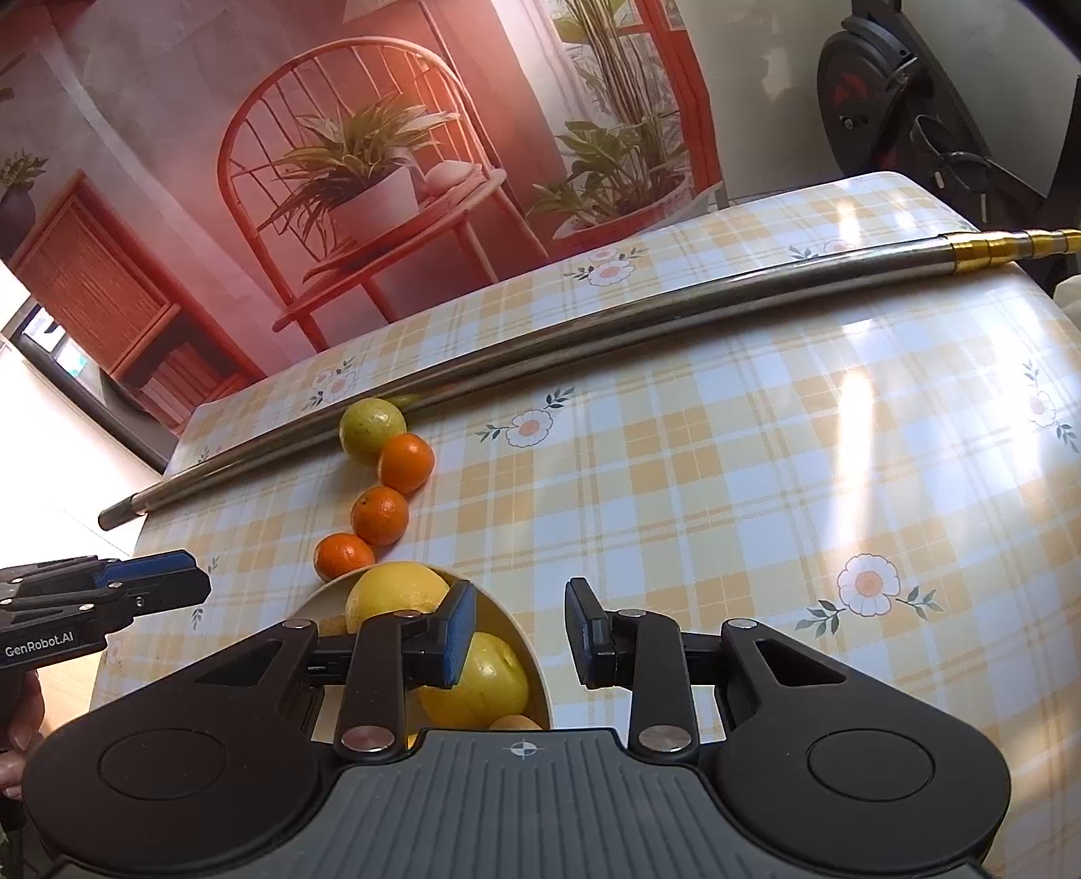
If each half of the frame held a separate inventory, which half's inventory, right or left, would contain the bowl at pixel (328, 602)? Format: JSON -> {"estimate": "left"}
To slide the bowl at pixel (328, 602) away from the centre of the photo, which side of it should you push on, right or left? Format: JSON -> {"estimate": "right"}
